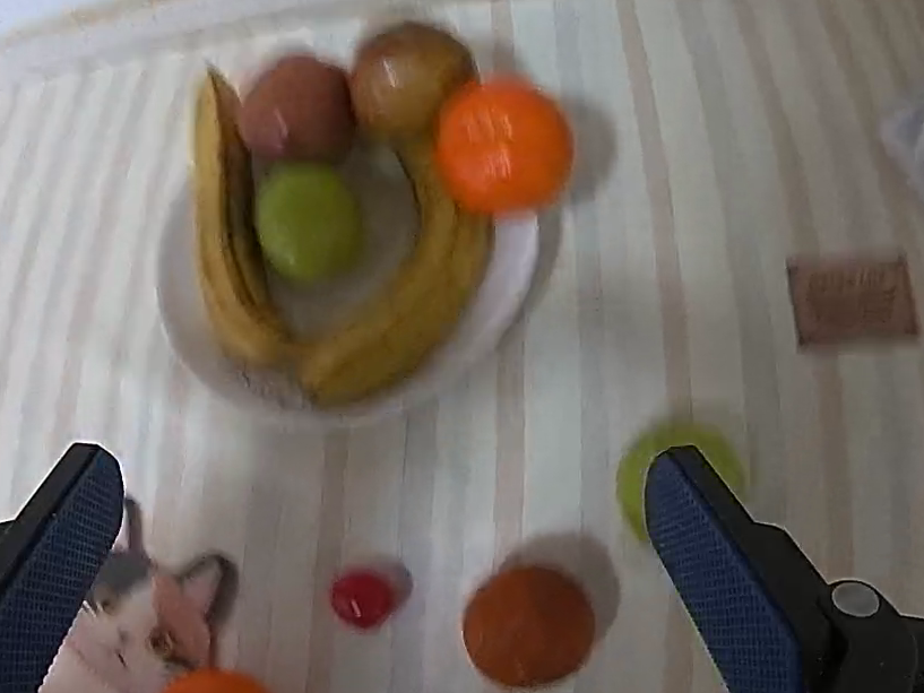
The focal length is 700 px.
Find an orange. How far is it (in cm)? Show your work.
Location: (507, 144)
Edge pixels: (432, 134), (574, 158)
Apparent size = sqrt((574 - 432)^2 + (158 - 134)^2) = 144 px
True size: about 6.7 cm
Depth = focal length * true size / apparent size = 700 * 6.7 / 144 = 32.6 cm
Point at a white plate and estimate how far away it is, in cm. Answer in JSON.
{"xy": [181, 304], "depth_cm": 37.8}
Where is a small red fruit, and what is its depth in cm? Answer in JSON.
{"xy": [361, 595], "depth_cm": 29.8}
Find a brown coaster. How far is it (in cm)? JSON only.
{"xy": [851, 304], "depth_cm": 31.2}
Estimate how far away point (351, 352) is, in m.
0.325
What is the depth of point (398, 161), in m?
0.407
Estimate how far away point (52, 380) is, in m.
0.413
